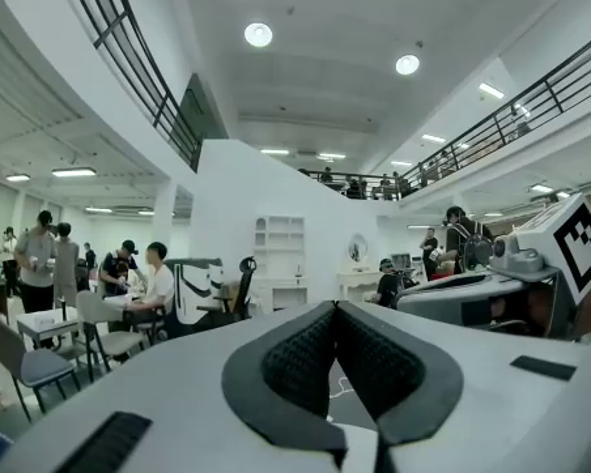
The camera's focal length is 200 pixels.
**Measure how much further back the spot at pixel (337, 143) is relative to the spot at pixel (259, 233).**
4.44 meters

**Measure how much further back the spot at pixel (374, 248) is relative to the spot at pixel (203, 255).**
0.75 meters

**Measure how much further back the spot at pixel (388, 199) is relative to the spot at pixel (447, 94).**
3.25 meters

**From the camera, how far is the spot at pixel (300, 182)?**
5.04 meters

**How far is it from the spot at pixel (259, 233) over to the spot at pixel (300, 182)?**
1.67 meters

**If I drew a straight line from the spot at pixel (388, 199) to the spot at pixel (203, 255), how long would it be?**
7.18 meters

